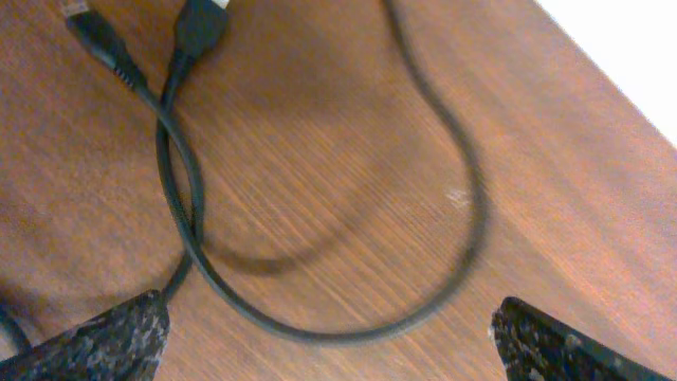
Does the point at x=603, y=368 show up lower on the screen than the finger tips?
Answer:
yes
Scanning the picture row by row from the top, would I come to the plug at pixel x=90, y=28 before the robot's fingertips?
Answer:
yes
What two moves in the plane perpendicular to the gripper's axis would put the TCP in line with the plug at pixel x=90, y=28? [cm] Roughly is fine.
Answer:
12 cm to the left, 7 cm up
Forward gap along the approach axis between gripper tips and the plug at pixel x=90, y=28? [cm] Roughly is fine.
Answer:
around 12 cm
